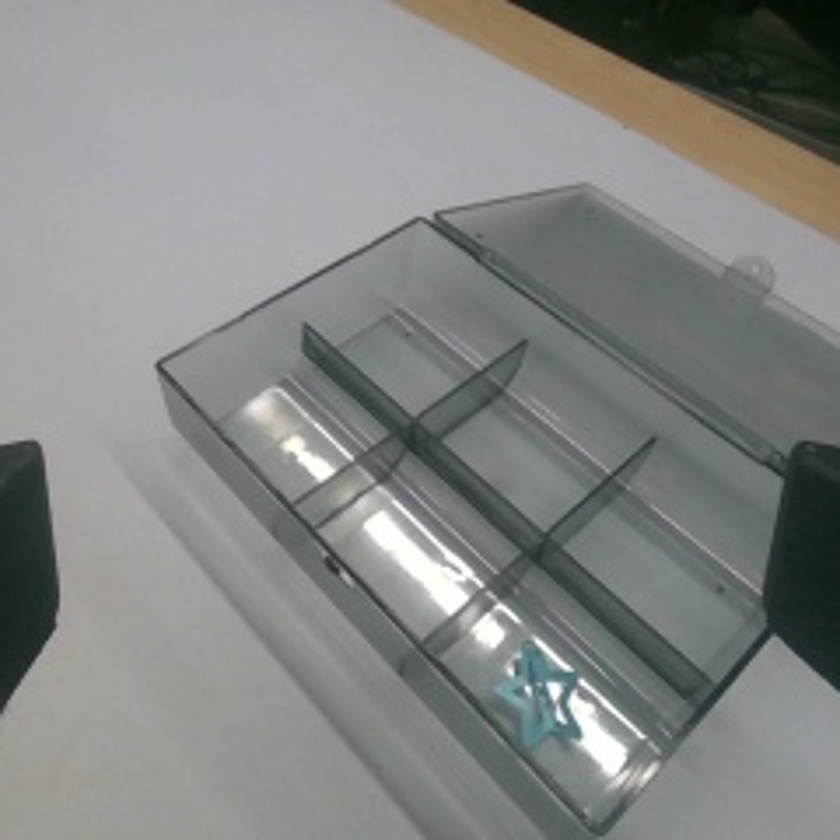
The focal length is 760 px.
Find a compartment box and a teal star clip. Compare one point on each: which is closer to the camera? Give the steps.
Compartment box: at (502, 414), depth ≈ 28.8 cm
Teal star clip: at (547, 719), depth ≈ 22.1 cm
Compare the depths: 22.1 < 28.8
Closer to the camera: teal star clip
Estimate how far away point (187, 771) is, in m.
0.21
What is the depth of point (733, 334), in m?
0.32
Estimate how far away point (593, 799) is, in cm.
20.9
